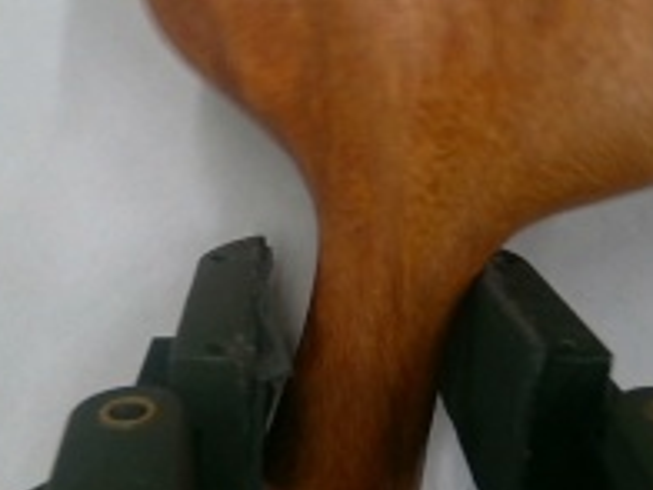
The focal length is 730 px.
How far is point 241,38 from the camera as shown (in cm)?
9.2

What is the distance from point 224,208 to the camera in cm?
11.6

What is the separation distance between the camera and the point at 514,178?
90 millimetres

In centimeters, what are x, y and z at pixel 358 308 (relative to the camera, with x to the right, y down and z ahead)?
(0.4, 0.8, 8.8)

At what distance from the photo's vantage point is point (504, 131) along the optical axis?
0.089 m

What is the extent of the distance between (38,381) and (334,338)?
0.176 ft

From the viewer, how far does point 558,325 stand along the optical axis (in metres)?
0.076

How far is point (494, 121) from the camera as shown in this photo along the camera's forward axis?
8.9 cm

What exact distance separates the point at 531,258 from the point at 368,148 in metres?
0.040

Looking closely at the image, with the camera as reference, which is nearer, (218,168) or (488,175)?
(488,175)

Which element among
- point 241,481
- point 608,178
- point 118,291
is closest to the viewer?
point 241,481

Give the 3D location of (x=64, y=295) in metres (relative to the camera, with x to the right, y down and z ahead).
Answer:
(-0.042, 0.008, 0.114)

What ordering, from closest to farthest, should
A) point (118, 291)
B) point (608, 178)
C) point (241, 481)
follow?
point (241, 481) < point (608, 178) < point (118, 291)

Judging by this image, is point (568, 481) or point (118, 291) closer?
point (568, 481)

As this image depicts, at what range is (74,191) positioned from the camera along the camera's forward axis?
11.6 cm

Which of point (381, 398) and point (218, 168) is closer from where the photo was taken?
point (381, 398)

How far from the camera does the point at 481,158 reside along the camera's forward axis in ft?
0.292

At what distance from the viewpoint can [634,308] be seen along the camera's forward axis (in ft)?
0.383

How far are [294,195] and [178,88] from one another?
1.02 inches

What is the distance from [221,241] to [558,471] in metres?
0.063

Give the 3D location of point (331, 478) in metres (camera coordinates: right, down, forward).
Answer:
(0.001, 0.028, 0.086)

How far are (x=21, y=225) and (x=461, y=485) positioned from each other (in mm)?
82
